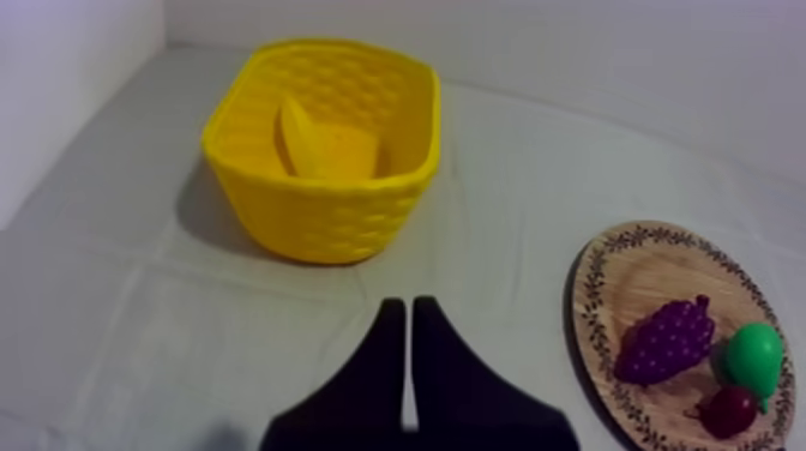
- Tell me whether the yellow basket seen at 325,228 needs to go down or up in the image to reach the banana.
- up
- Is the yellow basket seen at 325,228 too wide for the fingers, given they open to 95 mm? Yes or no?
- yes
